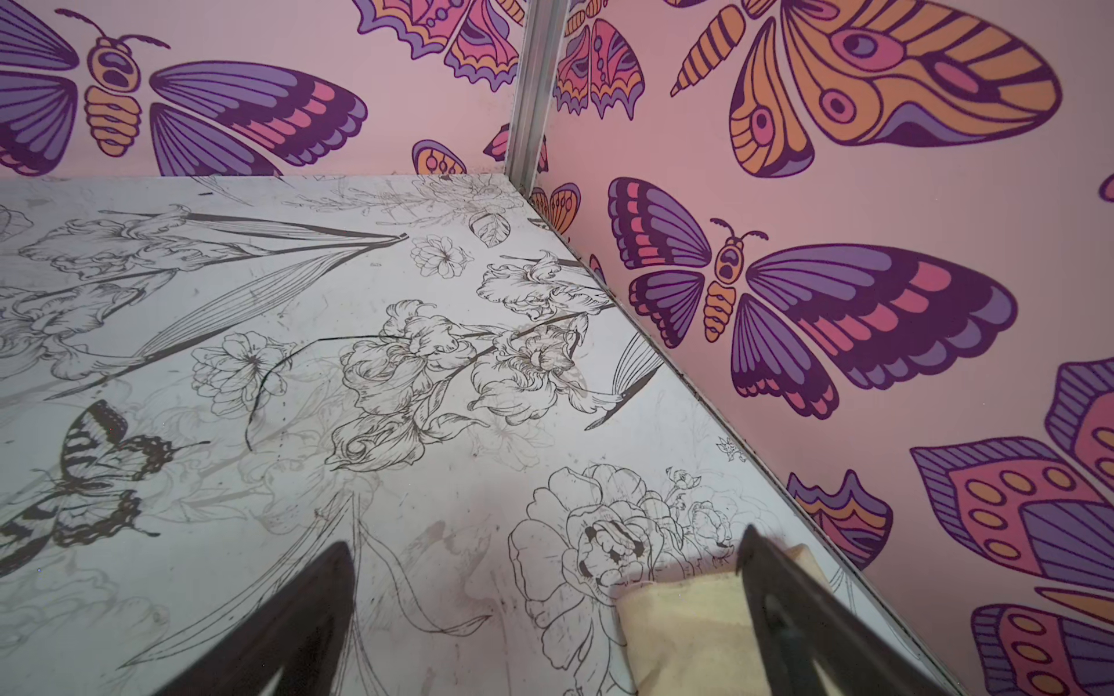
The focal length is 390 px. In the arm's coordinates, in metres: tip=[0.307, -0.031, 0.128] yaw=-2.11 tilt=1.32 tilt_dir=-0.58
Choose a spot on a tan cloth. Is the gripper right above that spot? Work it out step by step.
Tan cloth: at (694, 653)
Where the gripper would land: (496, 680)
Error right in the image ≈ 0.092 m
Error up in the image ≈ 0.012 m
Image right, in the arm's axes = (cos(yaw), sin(yaw)) = (cos(-2.11), sin(-2.11)) = (-0.513, -0.858)
Image up, in the arm's axes = (-sin(yaw), cos(yaw)) = (0.858, -0.513)
Move = error right × image right + error up × image up = 0.092 × (-0.513, -0.858) + 0.012 × (0.858, -0.513) = (-0.037, -0.085) m
Goal = tip + move = (0.307, -0.031) + (-0.037, -0.085) = (0.270, -0.116) m
Distance to move = √((-0.037)² + (-0.085)²) = 0.093 m
Lined up (within 0.02 m)? 0.093 ≥ 0.02, so no
